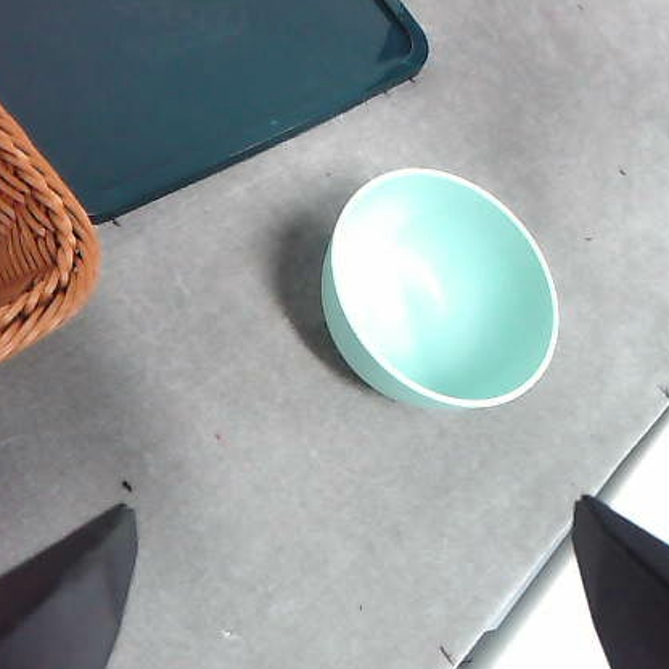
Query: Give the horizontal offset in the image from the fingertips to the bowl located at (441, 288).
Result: Right by 1.8in.
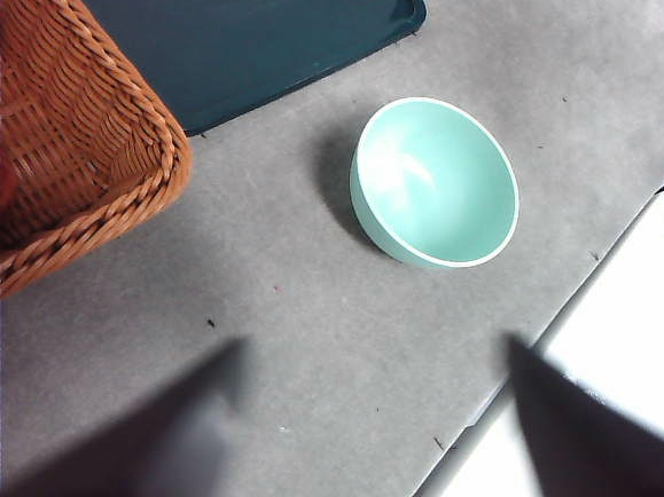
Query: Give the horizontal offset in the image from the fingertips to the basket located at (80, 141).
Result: Left by 6.5in.
